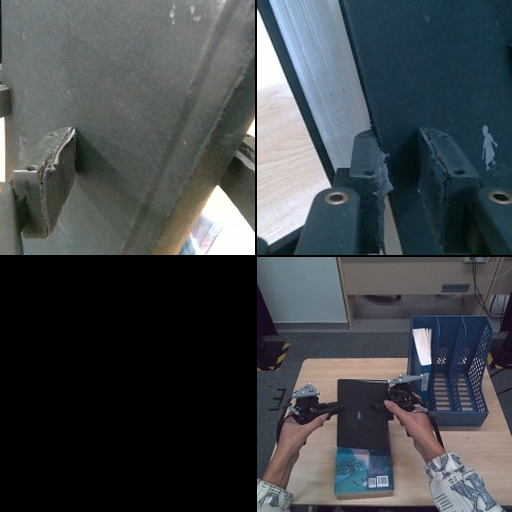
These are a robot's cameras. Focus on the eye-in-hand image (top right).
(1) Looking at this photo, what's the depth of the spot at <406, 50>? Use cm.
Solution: 10.3 centimeters
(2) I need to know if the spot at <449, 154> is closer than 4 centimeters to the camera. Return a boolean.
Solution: False
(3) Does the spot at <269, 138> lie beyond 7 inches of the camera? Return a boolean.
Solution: True
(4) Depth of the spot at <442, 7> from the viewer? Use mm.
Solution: 111 millimeters
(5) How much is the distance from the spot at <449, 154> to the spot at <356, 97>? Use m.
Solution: 0.039 meters
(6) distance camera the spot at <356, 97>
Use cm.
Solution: 10.2 centimeters
